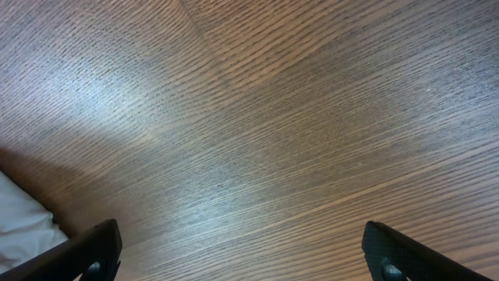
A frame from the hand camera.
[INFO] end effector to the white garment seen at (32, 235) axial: 12.0 cm
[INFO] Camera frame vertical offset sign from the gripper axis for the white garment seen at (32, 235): down
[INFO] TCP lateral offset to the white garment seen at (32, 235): left 22.2 cm
